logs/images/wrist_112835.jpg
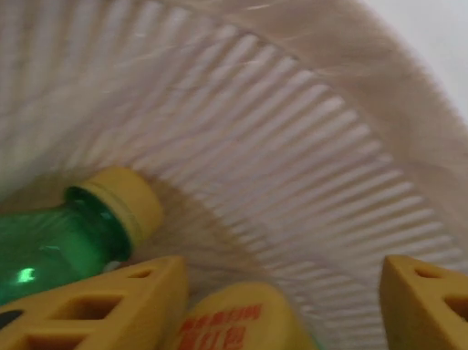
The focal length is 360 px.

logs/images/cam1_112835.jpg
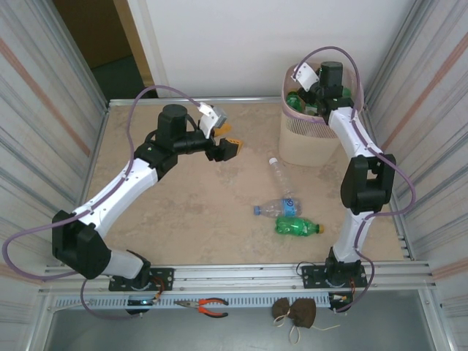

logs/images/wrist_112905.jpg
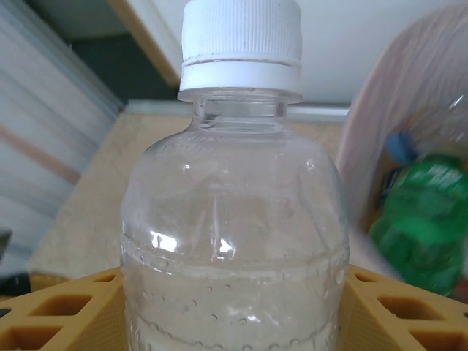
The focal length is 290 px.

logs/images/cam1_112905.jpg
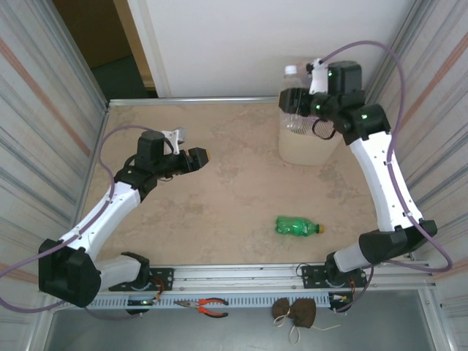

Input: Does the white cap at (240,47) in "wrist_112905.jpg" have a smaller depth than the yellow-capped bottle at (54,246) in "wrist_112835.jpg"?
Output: yes
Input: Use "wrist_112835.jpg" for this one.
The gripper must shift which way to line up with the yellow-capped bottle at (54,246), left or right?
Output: left
